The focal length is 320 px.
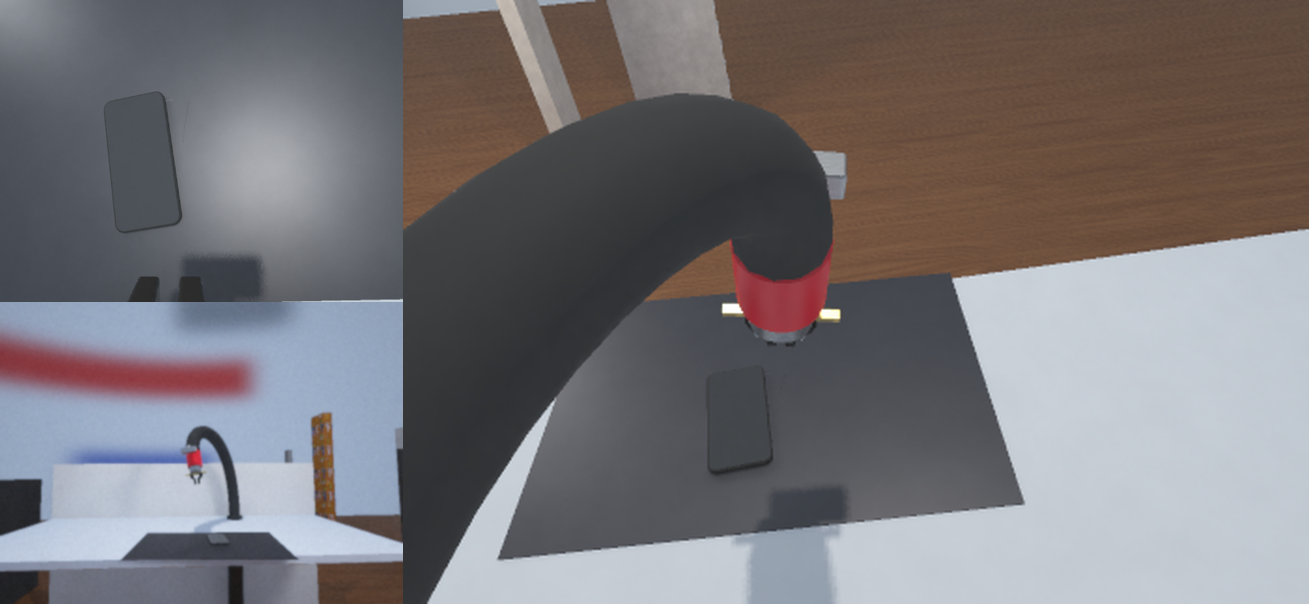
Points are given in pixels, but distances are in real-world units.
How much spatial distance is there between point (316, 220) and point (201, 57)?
216 mm

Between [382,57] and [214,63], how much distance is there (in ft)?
0.59

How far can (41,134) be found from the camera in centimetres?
38.0

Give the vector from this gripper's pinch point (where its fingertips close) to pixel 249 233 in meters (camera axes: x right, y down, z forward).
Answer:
(0.061, 0.029, 0.205)

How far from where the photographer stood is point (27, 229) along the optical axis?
1.183 feet

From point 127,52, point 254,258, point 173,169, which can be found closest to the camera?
point 254,258

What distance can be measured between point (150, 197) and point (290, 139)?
15.9 cm

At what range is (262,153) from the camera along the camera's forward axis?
1.112 ft

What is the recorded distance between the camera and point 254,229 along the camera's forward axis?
0.33 m

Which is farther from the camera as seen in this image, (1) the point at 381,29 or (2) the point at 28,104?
(2) the point at 28,104

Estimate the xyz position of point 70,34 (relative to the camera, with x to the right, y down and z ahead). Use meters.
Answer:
(-0.163, -0.144, 0.400)

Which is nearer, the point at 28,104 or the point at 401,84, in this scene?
the point at 401,84

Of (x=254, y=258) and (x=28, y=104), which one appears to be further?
(x=28, y=104)

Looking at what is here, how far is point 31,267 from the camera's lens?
35.2 cm

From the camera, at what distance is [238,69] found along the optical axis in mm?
360

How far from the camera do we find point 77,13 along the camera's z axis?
405 millimetres

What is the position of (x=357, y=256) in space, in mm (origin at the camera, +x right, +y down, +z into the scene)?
(149, 101, 308)

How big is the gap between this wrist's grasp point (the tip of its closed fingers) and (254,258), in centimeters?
21.6

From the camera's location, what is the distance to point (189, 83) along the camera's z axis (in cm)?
36.5

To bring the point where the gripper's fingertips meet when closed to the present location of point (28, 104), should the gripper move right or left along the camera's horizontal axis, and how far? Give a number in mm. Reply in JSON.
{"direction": "left", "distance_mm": 197}

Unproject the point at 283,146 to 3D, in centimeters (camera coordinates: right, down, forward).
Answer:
(8.6, -0.5, 33.7)

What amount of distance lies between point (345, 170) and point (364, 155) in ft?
0.08

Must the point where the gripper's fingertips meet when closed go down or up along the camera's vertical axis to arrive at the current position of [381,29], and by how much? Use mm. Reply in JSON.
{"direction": "up", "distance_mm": 185}

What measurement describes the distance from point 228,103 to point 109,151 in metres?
0.14

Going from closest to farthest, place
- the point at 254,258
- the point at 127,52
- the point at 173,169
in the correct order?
1. the point at 254,258
2. the point at 173,169
3. the point at 127,52

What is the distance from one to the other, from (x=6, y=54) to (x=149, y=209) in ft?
0.91

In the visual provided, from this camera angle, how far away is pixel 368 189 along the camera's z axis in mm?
318
